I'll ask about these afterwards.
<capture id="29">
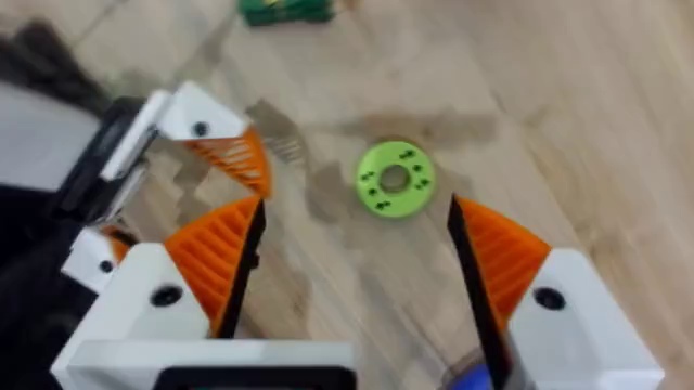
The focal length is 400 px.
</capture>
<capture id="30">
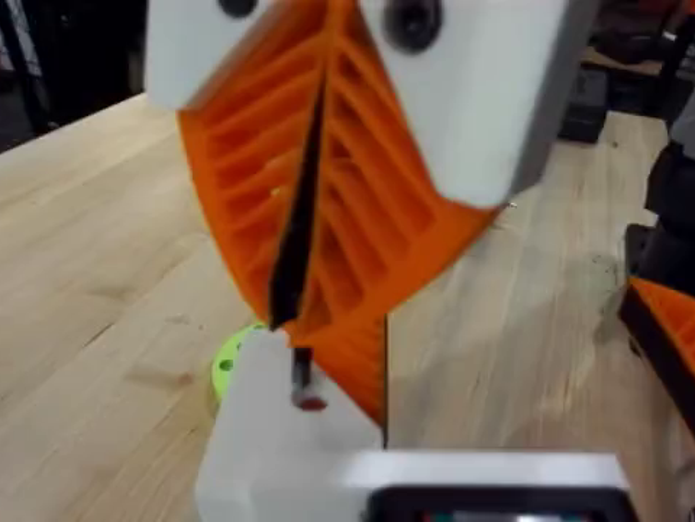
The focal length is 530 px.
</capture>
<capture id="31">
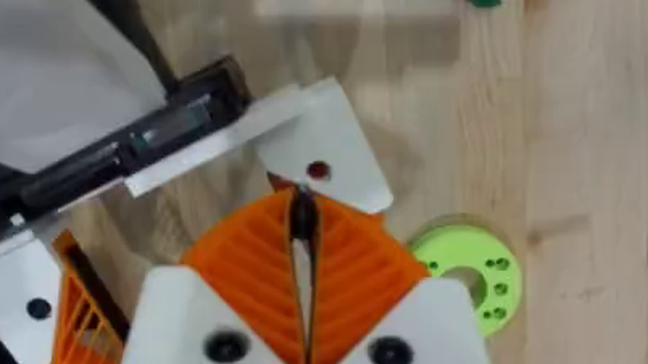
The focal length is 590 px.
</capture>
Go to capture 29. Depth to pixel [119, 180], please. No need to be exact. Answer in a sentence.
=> The estimated depth of pixel [119, 180] from the camera is 31 cm.
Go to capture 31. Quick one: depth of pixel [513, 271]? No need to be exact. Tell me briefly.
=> The camera is separated from pixel [513, 271] by 43 cm.
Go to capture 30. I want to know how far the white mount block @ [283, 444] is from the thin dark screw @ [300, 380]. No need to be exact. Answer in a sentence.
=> The direct distance between the white mount block @ [283, 444] and the thin dark screw @ [300, 380] works out to 4 cm.
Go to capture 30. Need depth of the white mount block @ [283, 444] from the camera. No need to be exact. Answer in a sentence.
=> The depth at the white mount block @ [283, 444] is 12 cm.
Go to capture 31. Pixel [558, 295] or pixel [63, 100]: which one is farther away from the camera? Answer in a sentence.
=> Of pixel [558, 295] and pixel [63, 100], the one farther from the camera is pixel [558, 295].
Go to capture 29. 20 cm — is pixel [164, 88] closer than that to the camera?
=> No.
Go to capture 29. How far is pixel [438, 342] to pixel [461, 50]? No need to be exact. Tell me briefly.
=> distance from pixel [438, 342] to pixel [461, 50] is roughly 37 cm
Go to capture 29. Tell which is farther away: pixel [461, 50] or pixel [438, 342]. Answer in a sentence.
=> Of the pair pixel [461, 50] and pixel [438, 342], the one farther out is pixel [438, 342].
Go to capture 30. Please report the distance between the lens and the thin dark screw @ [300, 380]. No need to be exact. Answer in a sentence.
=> The distance from the camera to the thin dark screw @ [300, 380] is 17 cm.
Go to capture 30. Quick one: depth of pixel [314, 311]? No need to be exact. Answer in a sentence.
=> The estimated depth of pixel [314, 311] from the camera is 14 cm.
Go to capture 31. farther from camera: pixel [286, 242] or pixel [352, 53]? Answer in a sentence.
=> Between pixel [286, 242] and pixel [352, 53], the more distant from the lens is pixel [352, 53].
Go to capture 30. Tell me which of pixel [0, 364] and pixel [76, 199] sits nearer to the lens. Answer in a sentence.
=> Comparing how far pixel [0, 364] and pixel [76, 199] are from the camera, the nearer is pixel [0, 364].
